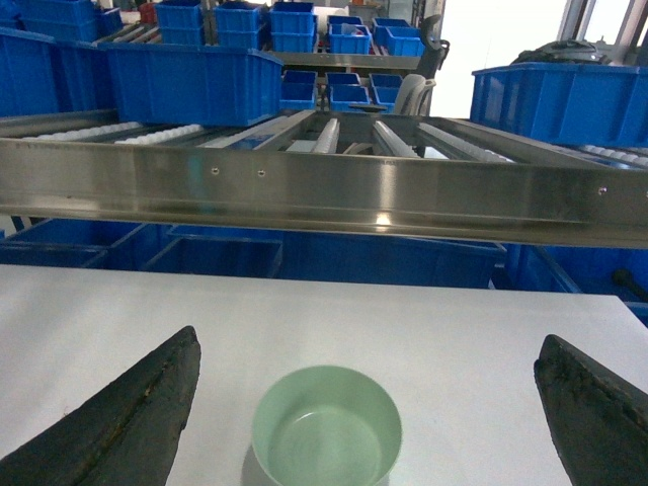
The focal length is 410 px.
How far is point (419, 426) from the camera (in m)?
0.371
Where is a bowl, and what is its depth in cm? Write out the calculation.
Position in the image: (326, 425)
Edge pixels: (252, 425), (401, 425)
Span in pixels = 401 - 252 = 149 px
Physical span ≈ 12.2 cm
Depth = focal length × physical span / span in pixels = 410 × 12.2 / 149 = 33.6 cm
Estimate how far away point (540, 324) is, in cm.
51.6
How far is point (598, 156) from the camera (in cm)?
86.2
